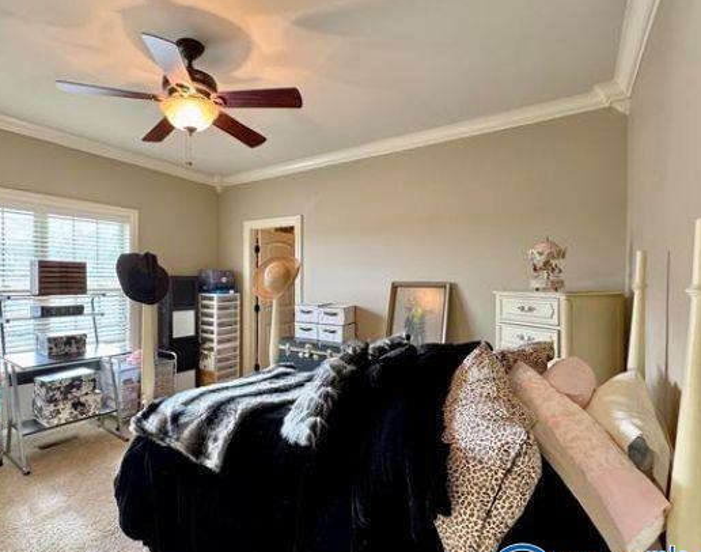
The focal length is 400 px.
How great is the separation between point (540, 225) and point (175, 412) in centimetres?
289

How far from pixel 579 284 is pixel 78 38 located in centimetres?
355

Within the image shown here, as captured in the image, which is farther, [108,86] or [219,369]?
[219,369]

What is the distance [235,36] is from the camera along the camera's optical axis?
2.13 metres

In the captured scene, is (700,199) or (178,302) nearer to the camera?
(700,199)

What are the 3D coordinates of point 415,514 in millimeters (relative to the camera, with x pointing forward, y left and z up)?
(1038, -166, -628)

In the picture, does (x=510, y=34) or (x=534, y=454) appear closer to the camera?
(x=534, y=454)

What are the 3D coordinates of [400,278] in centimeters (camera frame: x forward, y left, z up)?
(384, -45, -3)

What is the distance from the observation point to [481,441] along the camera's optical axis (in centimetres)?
107

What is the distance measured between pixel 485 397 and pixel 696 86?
1164mm

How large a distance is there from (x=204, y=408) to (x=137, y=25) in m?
1.91

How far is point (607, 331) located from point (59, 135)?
4.50 metres

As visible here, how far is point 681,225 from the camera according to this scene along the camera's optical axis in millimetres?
1519

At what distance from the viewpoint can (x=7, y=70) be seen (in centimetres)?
235

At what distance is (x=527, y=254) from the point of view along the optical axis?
318 cm

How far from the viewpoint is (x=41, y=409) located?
2832 mm

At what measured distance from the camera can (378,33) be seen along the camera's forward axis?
7.15 feet

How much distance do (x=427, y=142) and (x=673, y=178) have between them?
2266mm

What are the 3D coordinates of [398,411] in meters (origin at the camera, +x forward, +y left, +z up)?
(1.23, -0.14, -0.42)

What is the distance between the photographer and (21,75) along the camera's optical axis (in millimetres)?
2422

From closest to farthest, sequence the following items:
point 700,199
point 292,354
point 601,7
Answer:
point 700,199 < point 601,7 < point 292,354

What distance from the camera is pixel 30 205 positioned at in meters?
3.19

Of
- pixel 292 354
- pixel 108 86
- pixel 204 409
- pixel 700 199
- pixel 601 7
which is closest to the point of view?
pixel 700 199
